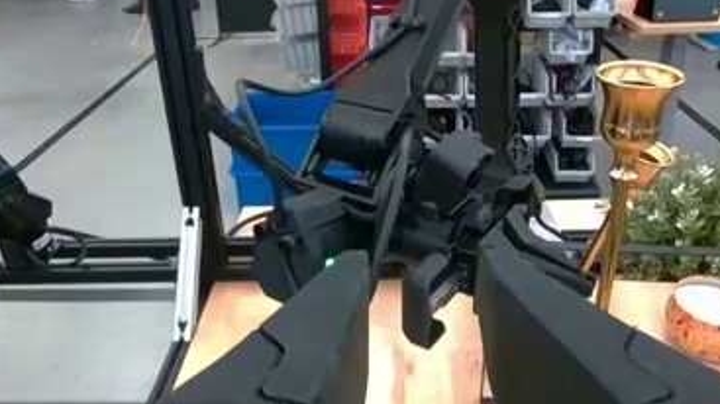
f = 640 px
**Question:** What's the camera depth reading for the spot at x=77, y=273? Report lengths in feet.
**Answer:** 2.7 feet

**Question:** Depth-wise, which is further back, the spot at x=79, y=89 or the spot at x=524, y=353?
**Answer:** the spot at x=79, y=89

**Question:** From where the camera sits, does the spot at x=61, y=191 lie nearer than the spot at x=136, y=57? (yes/no)
**Answer:** yes

